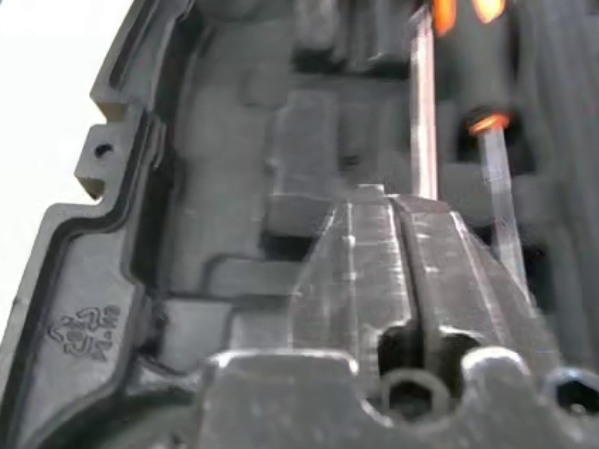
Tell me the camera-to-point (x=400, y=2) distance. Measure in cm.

20.6 centimeters

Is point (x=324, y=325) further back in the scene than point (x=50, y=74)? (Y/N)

N

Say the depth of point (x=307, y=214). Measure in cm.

15.8 centimeters

